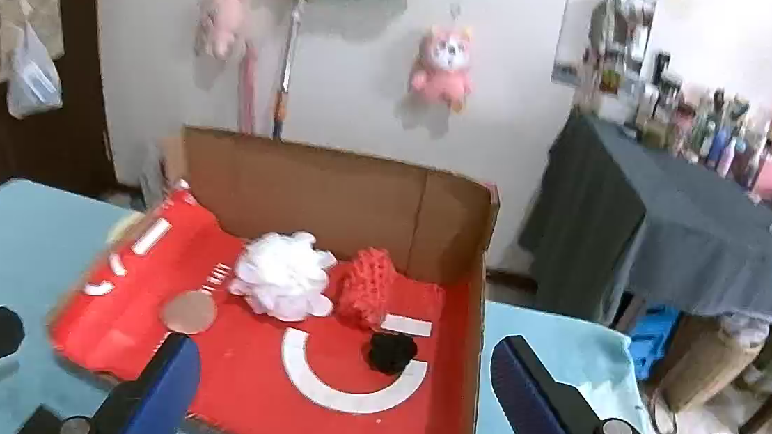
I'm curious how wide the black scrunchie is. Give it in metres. about 0.043 meters
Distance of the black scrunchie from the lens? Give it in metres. about 0.367 meters
